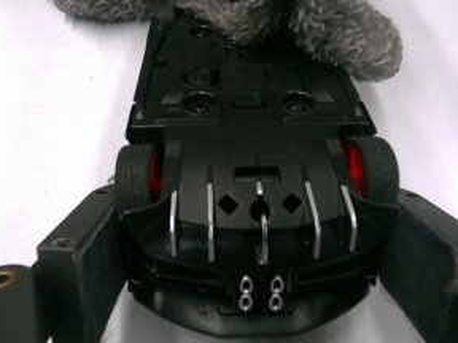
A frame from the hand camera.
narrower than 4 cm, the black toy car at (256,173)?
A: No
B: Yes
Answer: A
